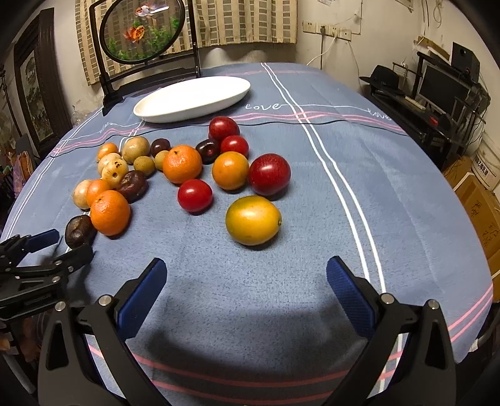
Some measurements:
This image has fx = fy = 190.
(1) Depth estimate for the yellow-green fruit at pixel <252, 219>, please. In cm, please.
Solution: 13.3 centimetres
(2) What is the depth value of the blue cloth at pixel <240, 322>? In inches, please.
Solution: 4.4 inches
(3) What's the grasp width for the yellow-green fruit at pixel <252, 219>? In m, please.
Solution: 0.038 metres
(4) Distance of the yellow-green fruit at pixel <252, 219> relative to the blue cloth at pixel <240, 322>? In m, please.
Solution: 0.072 metres
